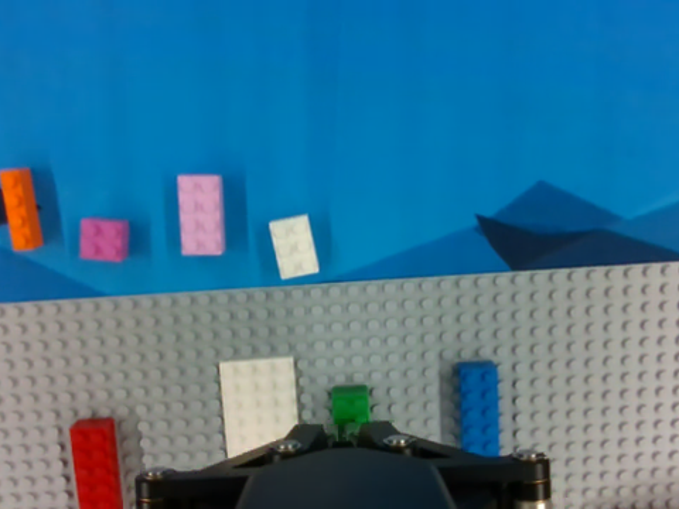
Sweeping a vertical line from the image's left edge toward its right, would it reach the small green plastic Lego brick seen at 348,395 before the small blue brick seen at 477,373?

yes

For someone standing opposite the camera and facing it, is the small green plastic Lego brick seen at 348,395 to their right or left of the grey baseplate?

right

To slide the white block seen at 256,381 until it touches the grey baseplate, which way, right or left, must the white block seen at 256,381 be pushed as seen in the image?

right

